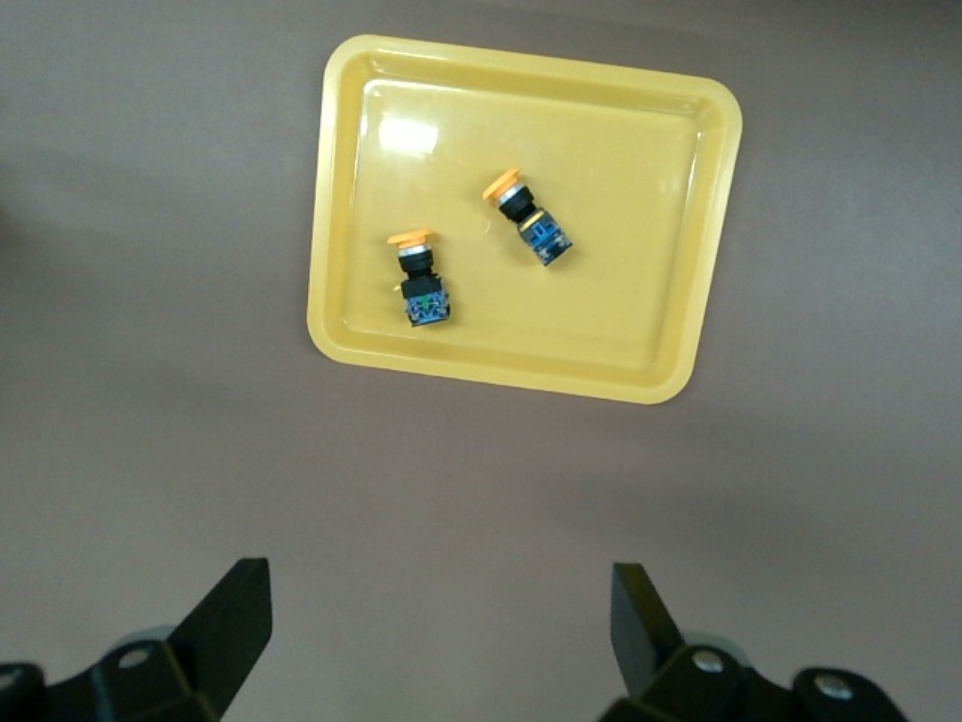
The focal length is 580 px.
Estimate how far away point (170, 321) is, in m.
0.536
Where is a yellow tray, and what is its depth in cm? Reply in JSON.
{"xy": [626, 151], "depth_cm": 48.8}
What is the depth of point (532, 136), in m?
0.489
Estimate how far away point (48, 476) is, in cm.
57.3
